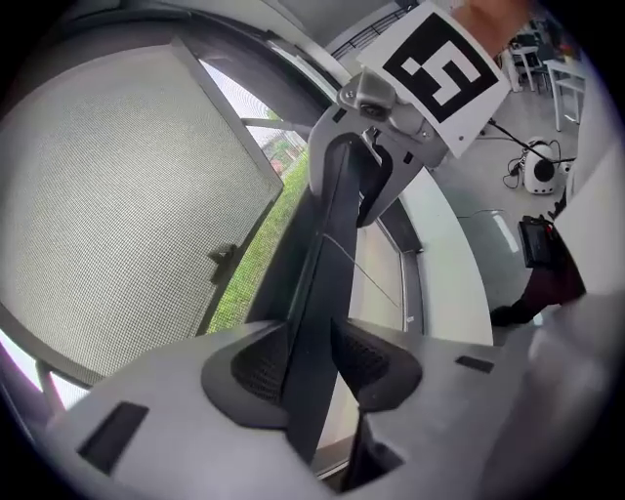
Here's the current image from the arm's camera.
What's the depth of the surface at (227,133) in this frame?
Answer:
386 mm.
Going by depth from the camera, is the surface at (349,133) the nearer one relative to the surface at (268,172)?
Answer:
Yep.
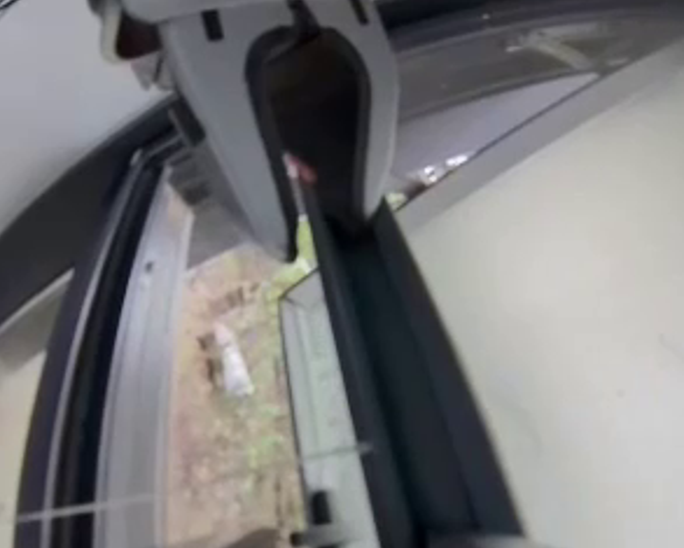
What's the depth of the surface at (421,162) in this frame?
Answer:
531 mm.
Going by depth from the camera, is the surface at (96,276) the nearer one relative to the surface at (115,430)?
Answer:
Nope.
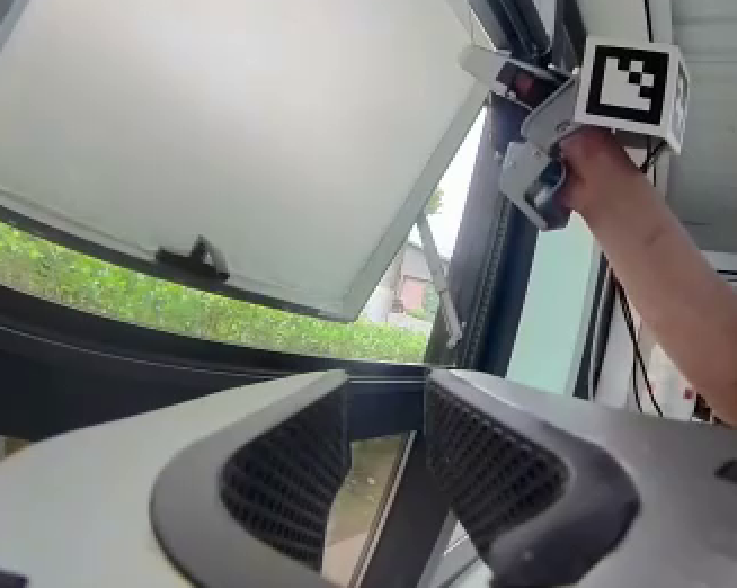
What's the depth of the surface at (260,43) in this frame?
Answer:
411 mm.
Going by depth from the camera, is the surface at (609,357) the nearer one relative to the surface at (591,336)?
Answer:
Nope.
